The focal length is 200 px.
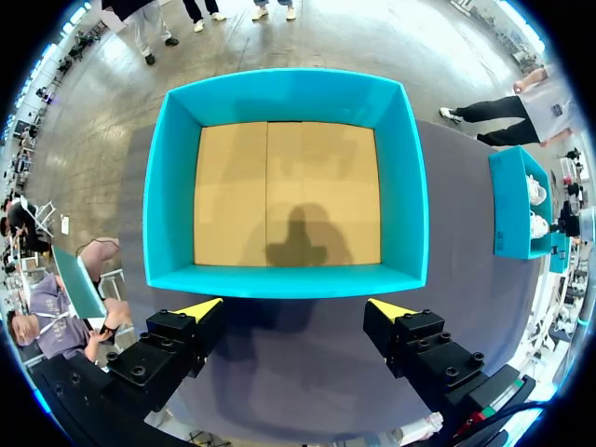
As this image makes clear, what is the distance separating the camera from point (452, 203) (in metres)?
0.349

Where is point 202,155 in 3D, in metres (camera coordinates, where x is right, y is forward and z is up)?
(-0.186, 0.341, 0.145)

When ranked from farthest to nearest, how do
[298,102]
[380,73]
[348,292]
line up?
[380,73] → [298,102] → [348,292]

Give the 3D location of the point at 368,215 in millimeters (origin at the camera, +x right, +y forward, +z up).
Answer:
(132, 345, 23)

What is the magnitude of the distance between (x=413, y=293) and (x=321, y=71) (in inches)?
17.24

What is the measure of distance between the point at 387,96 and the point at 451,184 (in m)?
0.267

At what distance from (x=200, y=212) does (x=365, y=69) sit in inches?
63.38

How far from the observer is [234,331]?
0.345 metres

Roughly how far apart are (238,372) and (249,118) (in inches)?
21.27

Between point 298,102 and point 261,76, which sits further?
point 298,102

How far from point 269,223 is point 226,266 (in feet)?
0.367

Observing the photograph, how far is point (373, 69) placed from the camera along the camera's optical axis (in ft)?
3.625

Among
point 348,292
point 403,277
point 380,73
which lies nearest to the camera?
point 348,292

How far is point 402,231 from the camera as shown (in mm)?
265

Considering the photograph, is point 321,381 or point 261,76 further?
point 321,381

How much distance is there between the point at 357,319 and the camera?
346mm

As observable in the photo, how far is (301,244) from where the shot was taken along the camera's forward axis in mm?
343

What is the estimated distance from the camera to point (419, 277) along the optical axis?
0.214 metres

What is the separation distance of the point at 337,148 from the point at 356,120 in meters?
0.071

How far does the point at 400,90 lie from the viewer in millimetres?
209

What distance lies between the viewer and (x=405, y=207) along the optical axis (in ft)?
0.837

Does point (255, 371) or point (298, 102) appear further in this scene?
point (255, 371)

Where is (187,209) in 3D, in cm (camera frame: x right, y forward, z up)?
(-19.9, 32.0, 3.3)
